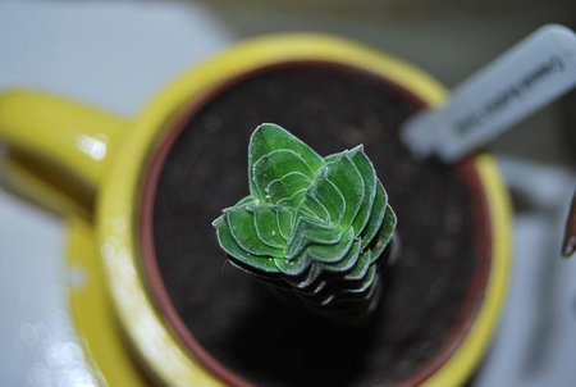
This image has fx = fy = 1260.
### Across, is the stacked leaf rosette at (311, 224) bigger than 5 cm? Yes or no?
No.

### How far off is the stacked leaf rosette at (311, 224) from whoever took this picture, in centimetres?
22.0

